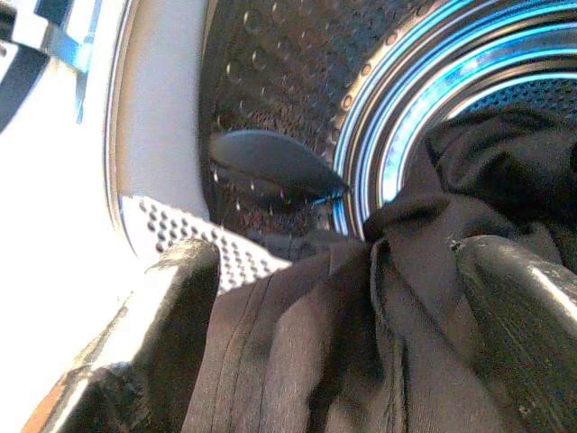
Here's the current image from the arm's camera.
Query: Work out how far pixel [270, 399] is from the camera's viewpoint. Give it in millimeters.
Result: Maybe 100 mm.
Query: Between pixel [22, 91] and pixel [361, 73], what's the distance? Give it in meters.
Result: ~0.511 m
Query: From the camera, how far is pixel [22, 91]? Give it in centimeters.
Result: Maybe 21.7 cm.
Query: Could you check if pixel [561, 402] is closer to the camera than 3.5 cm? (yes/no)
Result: no
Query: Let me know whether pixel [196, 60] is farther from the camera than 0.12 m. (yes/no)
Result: yes
